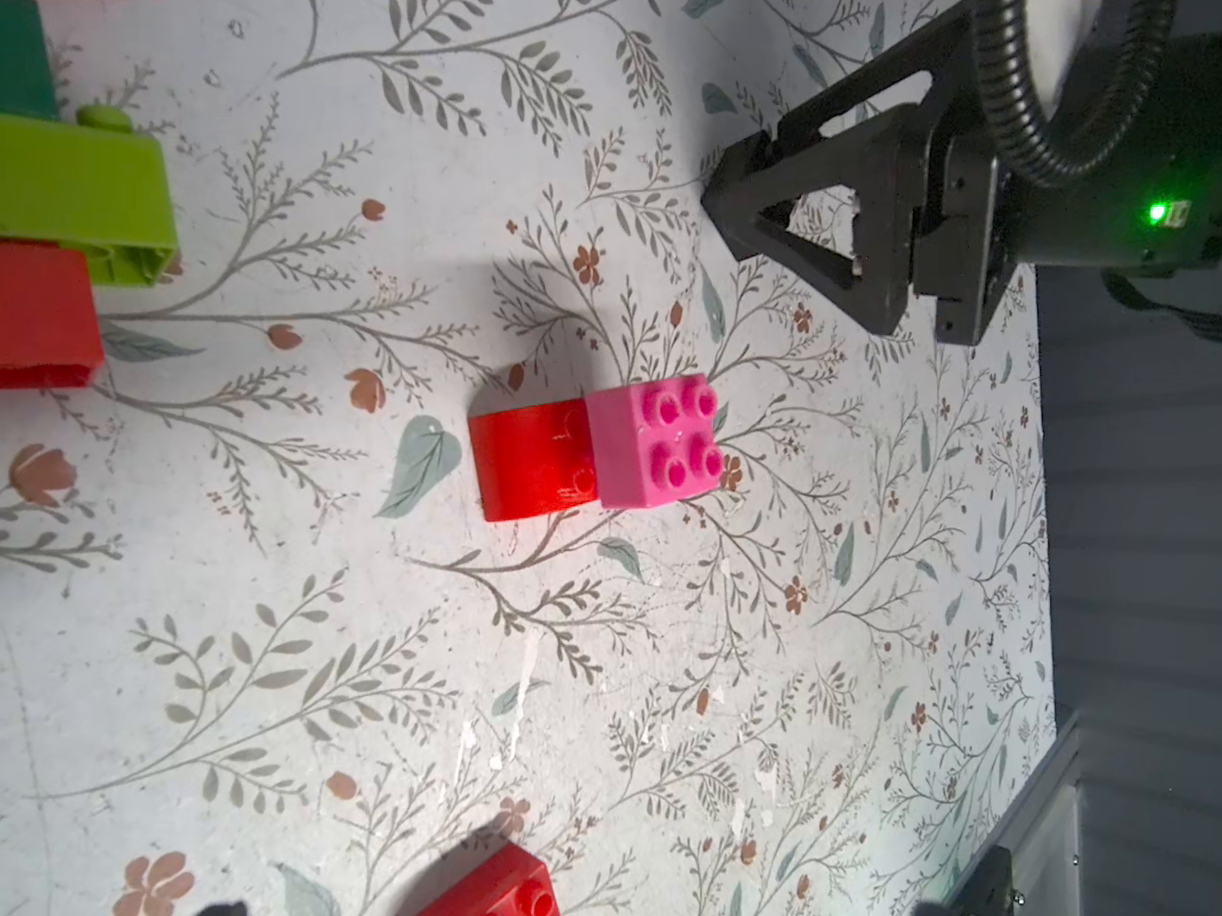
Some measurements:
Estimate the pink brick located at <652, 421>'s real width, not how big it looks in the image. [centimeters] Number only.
3.5

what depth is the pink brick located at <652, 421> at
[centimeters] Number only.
18.0

